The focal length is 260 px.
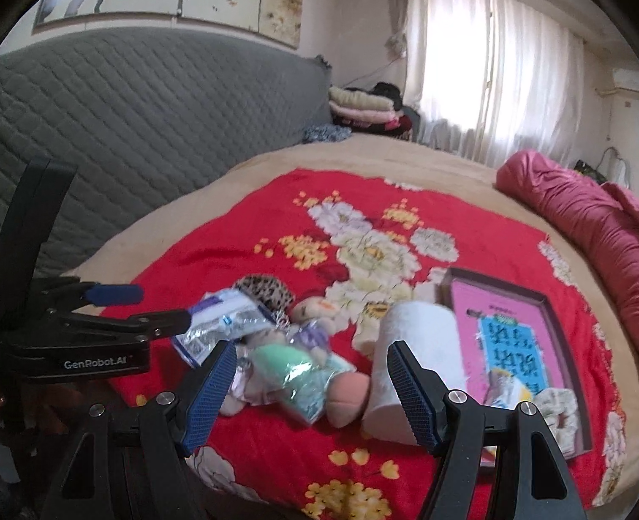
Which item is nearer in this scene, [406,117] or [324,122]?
[324,122]

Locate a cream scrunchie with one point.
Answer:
(559,405)

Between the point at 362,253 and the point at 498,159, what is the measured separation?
109.78 inches

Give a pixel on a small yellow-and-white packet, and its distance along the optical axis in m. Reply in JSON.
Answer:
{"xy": [507, 386], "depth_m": 0.209}

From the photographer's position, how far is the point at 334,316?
11.51 inches

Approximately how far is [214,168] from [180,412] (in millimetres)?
875

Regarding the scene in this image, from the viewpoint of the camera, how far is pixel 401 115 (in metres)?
2.180

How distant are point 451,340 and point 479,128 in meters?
2.876

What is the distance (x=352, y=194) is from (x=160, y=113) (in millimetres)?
589

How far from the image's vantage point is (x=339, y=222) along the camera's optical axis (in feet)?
1.809

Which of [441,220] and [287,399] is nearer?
[287,399]

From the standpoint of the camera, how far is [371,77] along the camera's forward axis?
7.453ft

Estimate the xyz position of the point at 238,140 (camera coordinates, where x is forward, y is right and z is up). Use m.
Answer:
(0.887, -0.302, 0.456)

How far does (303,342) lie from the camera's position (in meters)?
0.250

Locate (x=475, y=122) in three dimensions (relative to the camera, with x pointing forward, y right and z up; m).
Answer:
(2.119, 1.651, 1.481)

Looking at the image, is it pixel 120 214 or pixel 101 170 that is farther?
pixel 120 214

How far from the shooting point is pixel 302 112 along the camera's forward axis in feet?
4.353

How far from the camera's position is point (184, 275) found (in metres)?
0.365

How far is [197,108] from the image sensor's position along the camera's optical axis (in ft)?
2.174
